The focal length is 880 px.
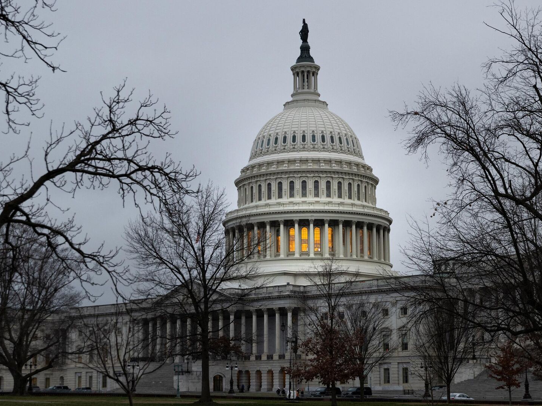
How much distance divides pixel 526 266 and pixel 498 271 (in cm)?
577

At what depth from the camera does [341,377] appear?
6178 cm

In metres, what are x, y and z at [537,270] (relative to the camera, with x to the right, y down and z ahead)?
(8.79, 2.24, 29.21)

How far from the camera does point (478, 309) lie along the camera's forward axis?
24.7 m

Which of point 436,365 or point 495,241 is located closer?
point 495,241

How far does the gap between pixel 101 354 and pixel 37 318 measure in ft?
154

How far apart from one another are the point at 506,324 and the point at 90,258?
467 inches

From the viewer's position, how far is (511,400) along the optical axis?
7415 cm

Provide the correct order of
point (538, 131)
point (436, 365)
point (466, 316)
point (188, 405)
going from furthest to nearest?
point (436, 365)
point (188, 405)
point (466, 316)
point (538, 131)

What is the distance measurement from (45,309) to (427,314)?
36.8 m

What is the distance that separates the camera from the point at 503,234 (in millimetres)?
25126

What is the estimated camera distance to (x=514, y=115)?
21427 mm

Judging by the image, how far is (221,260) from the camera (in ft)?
185

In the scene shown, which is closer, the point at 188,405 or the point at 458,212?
the point at 458,212

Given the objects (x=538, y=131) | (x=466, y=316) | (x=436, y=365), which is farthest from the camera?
(x=436, y=365)

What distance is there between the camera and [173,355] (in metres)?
62.4

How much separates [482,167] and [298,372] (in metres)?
50.6

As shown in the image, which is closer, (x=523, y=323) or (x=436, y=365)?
(x=523, y=323)

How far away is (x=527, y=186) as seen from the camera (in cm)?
2767

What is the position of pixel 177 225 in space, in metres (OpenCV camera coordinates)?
(-4.99, 1.22, 47.14)

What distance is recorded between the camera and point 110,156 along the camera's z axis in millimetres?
15721

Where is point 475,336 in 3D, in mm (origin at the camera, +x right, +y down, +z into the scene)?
(16295, 10642, 70399)

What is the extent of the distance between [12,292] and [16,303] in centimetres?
409
